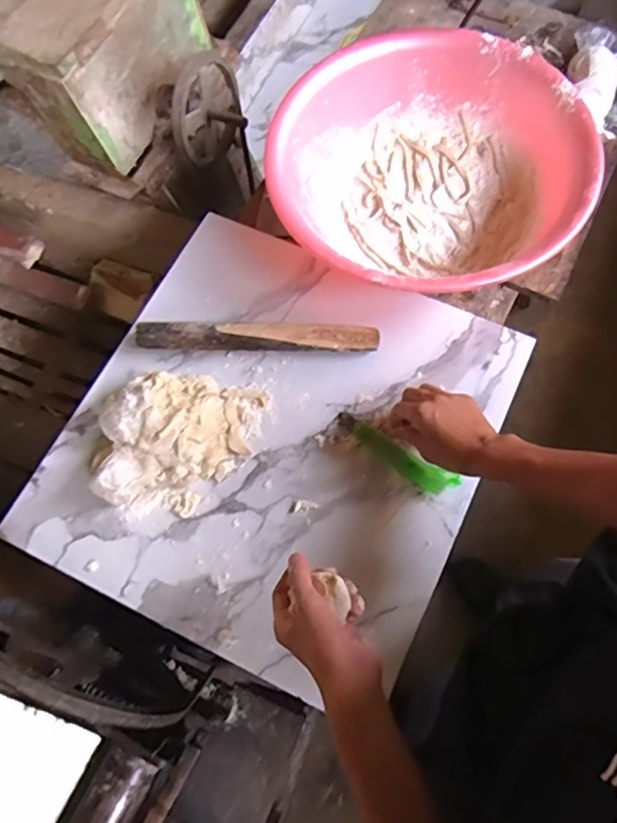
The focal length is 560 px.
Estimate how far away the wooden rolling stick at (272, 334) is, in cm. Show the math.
Edge pixels: (134, 336), (381, 337)
True span ≈ 31.0 cm
Span in the image = √((381 - 134)² + (337 - 336)²) = 247 px
Distance = focal length · true span / span in the image = 560 · 31.0 / 247 = 70.3 cm
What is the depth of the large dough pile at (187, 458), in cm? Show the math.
Edge pixels: (93, 453), (252, 452)
True span ≈ 18.7 cm
Span in the image = √((252 - 93)² + (453 - 452)²) = 159 px
Distance = focal length · true span / span in the image = 560 · 18.7 / 159 = 65.9 cm
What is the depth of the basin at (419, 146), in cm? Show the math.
Edge pixels: (263, 160), (604, 160)
True span ≈ 46.1 cm
Span in the image = 604 - 263 = 341 px
Distance = focal length · true span / span in the image = 560 · 46.1 / 341 = 75.7 cm
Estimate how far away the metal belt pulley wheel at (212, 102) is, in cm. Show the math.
Edge pixels: (194, 56), (215, 161)
True span ≈ 19.9 cm
Span in the image = √((215 - 194)² + (161 - 56)²) = 107 px
Distance = focal length · true span / span in the image = 560 · 19.9 / 107 = 104.1 cm
